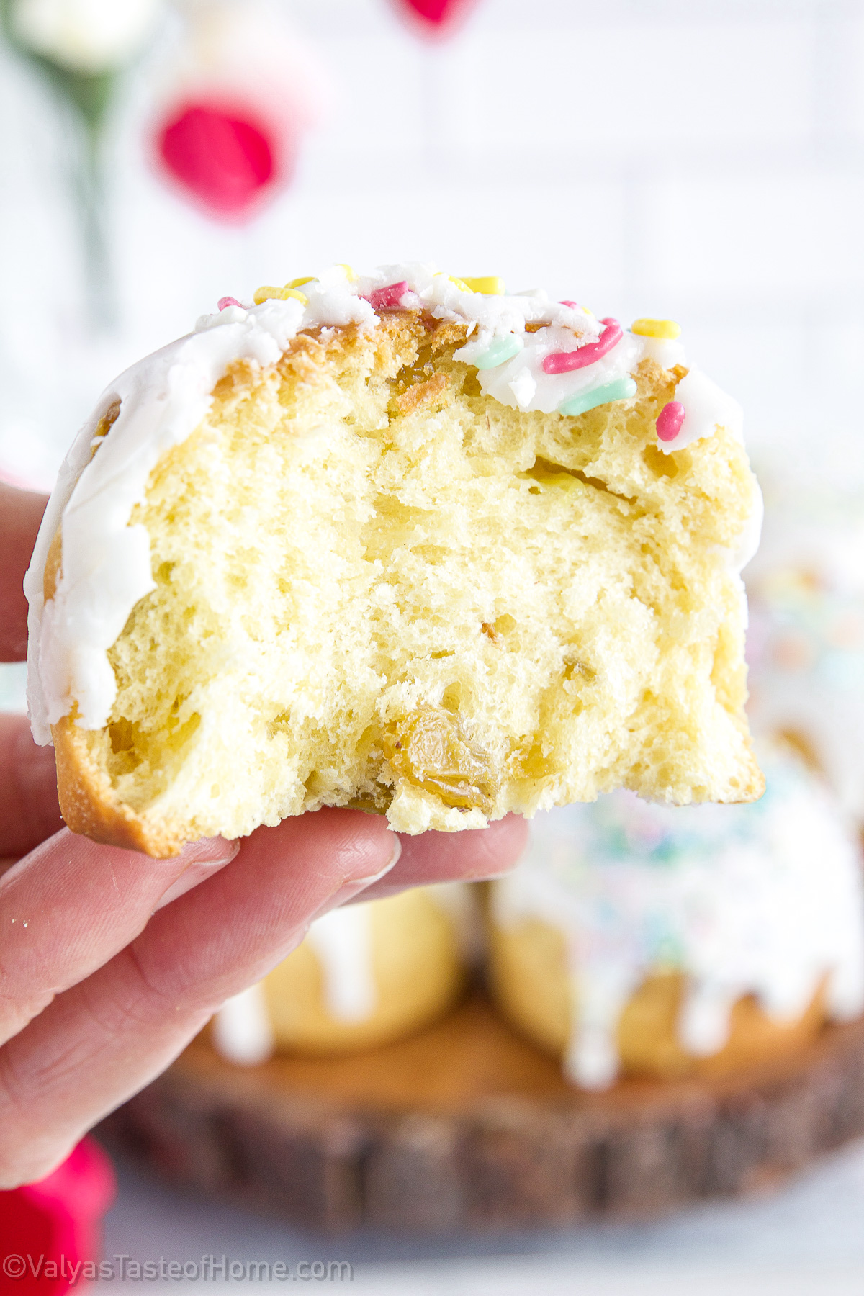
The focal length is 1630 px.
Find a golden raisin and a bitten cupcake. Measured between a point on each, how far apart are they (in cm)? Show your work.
Golden raisin: at (441, 759), depth ≈ 16.0 cm
Bitten cupcake: at (394, 569), depth ≈ 16.4 cm
Gap across the image ≈ 1.9 cm
Depth gap = 16.4 − 16.0 = 0.4 cm
Straight-line distance = √(gap across the image² + depth gap²) = √(1.9² + 0.4²) = 1.9 cm
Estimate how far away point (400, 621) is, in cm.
16.3
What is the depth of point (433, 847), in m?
0.181
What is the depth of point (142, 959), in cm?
17.7
